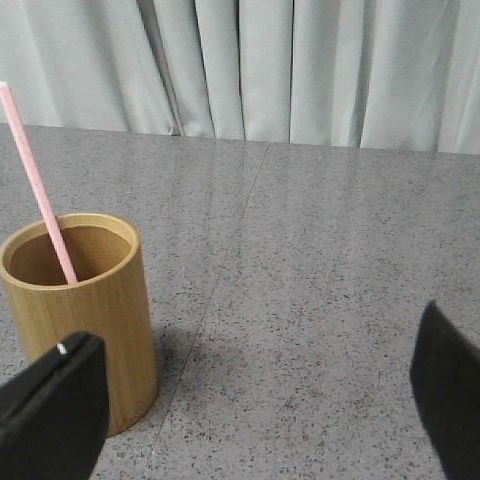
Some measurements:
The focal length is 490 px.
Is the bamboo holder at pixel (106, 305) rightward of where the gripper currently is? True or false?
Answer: False.
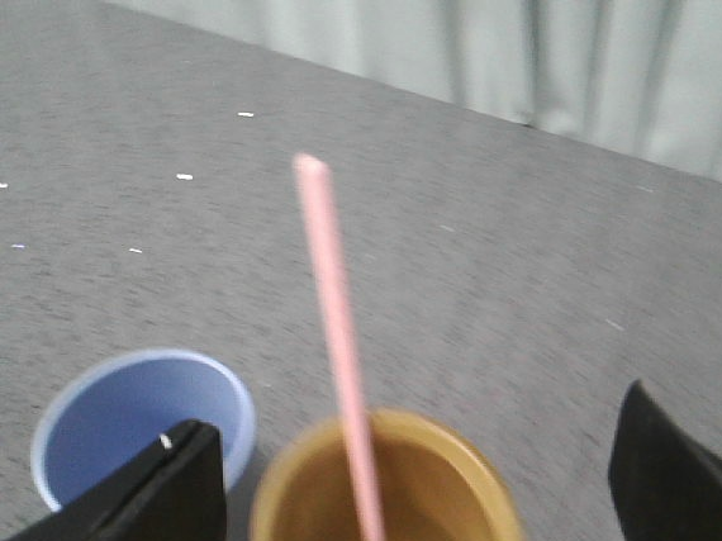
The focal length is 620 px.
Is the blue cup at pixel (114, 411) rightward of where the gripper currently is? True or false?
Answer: False.
